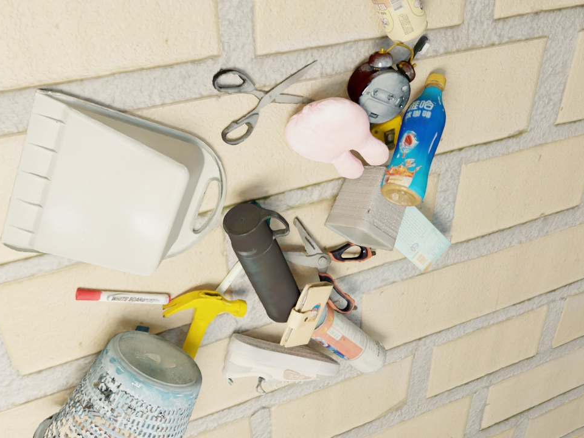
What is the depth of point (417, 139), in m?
0.816
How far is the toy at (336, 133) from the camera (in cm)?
82.5
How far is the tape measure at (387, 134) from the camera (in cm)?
89.4
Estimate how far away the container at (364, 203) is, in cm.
89.3
